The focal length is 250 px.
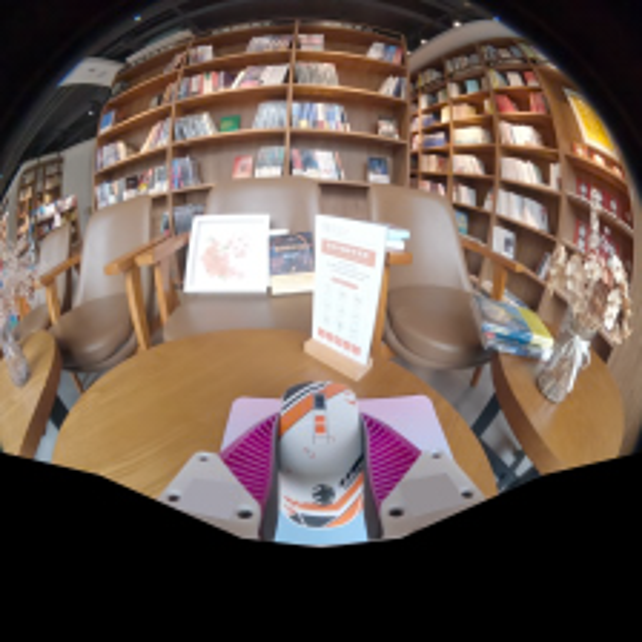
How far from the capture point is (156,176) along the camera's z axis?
1295 mm

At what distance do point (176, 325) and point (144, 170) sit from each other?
1782 millimetres

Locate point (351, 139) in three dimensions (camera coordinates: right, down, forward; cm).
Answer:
(21.6, -131.5, 146.3)

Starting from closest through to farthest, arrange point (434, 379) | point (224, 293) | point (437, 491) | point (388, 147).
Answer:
point (437, 491), point (224, 293), point (434, 379), point (388, 147)

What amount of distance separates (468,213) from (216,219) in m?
2.77

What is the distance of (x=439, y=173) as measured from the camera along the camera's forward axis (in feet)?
7.86

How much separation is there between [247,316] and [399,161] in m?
1.72

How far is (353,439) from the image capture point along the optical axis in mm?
127

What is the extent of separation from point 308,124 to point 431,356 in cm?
157.8

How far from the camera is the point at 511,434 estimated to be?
0.75 m

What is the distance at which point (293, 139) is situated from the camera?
4.875 feet

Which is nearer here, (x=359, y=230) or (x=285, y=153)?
(x=359, y=230)

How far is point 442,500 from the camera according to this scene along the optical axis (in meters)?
0.06

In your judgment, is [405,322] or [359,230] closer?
[359,230]

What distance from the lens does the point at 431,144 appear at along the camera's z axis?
93.08 inches

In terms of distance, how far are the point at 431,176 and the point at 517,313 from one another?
320.3cm

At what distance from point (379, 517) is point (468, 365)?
679 mm

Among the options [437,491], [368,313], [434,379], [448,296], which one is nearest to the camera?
[437,491]

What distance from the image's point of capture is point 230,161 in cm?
154.3

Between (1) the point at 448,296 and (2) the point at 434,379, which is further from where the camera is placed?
(2) the point at 434,379

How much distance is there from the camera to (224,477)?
0.265 ft

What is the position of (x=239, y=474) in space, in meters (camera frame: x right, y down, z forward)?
(-0.034, 0.064, 0.085)

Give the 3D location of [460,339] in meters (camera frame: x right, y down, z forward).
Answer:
(0.383, 0.054, 0.618)
